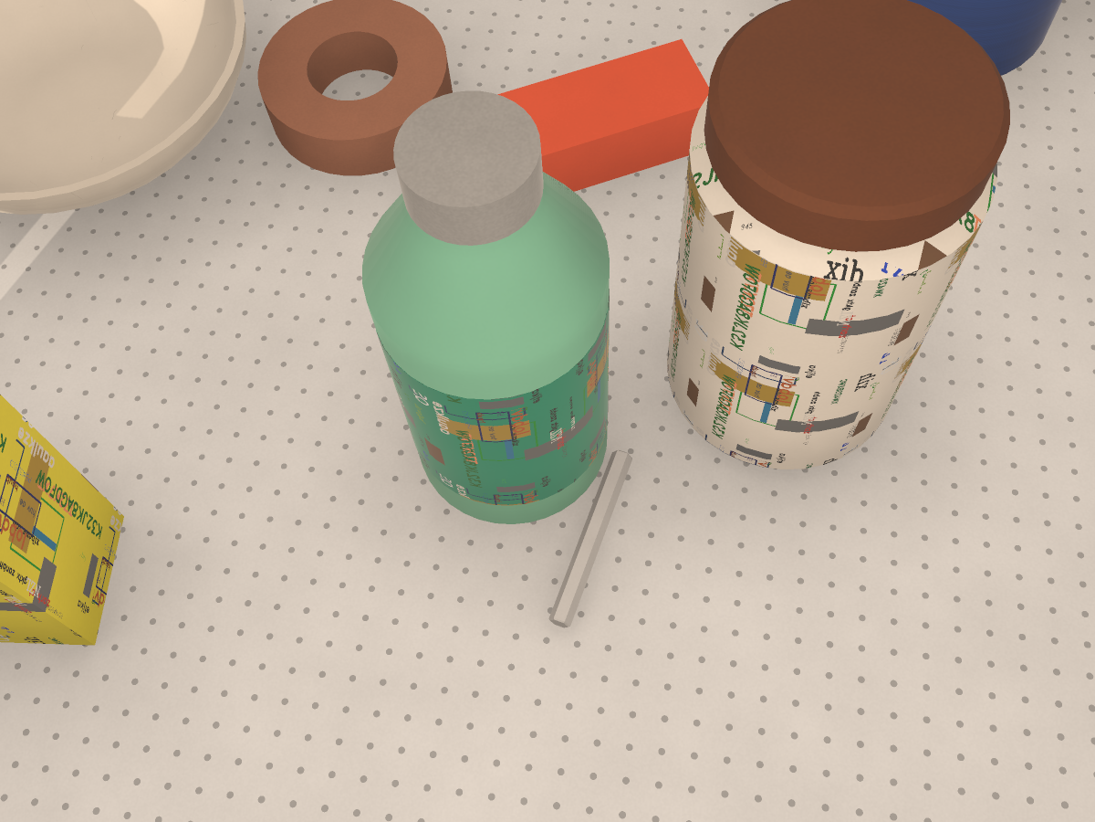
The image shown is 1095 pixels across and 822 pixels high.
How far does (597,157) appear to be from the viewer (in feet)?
1.252

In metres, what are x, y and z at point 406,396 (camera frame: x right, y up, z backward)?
(-0.036, 0.004, -0.288)

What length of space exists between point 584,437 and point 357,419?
8.5cm

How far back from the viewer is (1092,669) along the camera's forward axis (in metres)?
0.313

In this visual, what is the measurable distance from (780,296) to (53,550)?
0.199 meters

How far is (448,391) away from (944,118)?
124 mm

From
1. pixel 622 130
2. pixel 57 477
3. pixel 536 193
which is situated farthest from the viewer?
pixel 622 130

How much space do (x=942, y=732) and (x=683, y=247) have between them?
0.148 meters

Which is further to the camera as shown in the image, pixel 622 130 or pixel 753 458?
pixel 622 130

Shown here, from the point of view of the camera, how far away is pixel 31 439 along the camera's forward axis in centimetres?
28.9

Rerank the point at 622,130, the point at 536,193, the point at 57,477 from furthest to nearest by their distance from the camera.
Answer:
the point at 622,130
the point at 57,477
the point at 536,193

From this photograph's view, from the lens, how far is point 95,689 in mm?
322

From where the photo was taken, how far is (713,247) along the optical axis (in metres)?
0.265

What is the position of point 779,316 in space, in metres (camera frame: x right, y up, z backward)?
(0.054, 0.022, -0.266)

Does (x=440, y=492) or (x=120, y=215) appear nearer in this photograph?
(x=440, y=492)

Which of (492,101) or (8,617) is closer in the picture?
(492,101)

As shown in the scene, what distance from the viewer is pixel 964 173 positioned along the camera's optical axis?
0.767ft

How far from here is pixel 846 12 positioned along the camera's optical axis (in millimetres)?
255

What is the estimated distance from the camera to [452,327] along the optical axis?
0.820 feet

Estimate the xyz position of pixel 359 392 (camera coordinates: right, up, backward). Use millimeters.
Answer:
(-60, 6, -361)

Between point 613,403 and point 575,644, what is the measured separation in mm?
77

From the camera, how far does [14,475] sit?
281mm

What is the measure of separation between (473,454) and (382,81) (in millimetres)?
186
